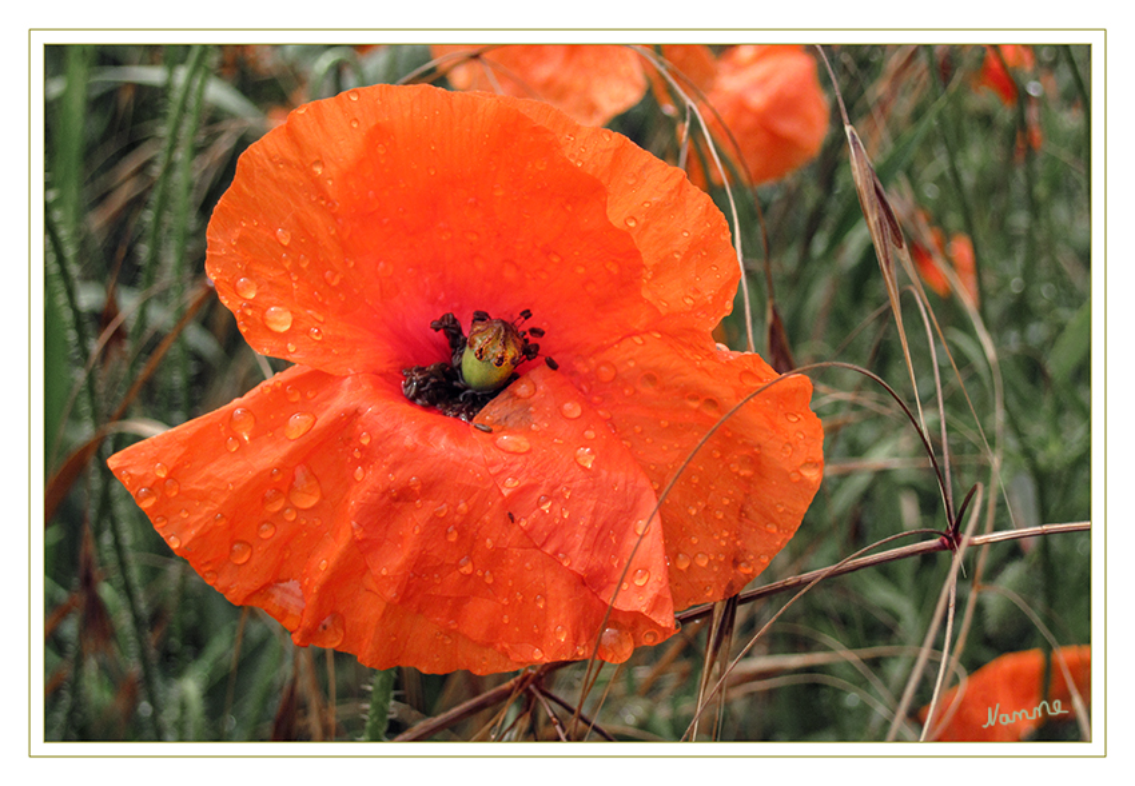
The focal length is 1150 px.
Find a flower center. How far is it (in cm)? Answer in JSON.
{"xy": [472, 364], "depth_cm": 12.6}
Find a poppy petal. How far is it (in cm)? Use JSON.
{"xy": [399, 523], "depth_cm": 11.1}
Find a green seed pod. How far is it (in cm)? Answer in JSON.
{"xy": [492, 354], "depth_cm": 12.2}
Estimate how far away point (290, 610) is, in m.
0.11
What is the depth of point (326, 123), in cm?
11.7
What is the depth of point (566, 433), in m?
0.12
